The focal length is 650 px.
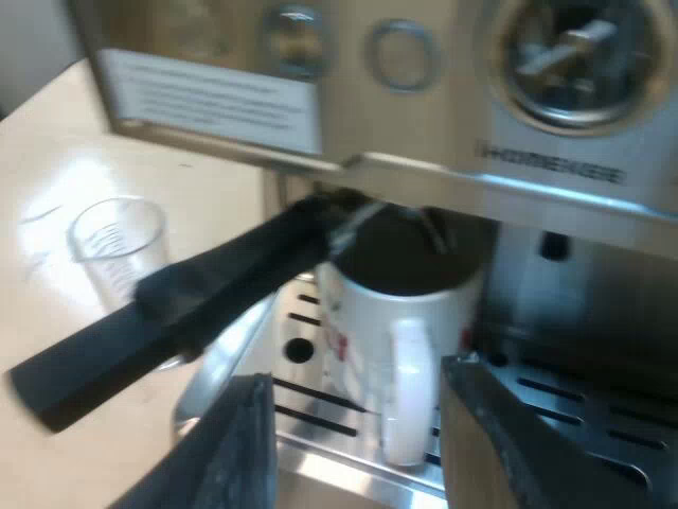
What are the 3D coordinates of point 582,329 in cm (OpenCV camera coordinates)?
(13.1, 3.5, 36.6)

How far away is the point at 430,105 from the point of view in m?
0.181

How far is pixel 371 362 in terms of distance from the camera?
314mm

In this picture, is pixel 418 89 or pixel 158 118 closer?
pixel 418 89

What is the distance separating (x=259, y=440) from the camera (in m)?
0.115

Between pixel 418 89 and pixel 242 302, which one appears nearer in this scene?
pixel 418 89

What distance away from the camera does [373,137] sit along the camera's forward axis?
19.4 cm

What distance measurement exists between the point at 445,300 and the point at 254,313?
0.152 metres

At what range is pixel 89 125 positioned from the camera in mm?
635

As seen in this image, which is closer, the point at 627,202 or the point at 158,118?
the point at 627,202

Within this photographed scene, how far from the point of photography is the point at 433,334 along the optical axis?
0.294 m

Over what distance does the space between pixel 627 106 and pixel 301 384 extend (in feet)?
0.792

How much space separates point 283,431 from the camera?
33.9 centimetres

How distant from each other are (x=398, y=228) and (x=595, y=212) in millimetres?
122

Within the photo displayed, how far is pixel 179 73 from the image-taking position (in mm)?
201

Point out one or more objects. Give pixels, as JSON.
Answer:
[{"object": "measuring glass", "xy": [118, 249]}]

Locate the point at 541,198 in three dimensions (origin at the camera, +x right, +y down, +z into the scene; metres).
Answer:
(0.056, -0.020, 0.189)

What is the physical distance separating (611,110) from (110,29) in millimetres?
146
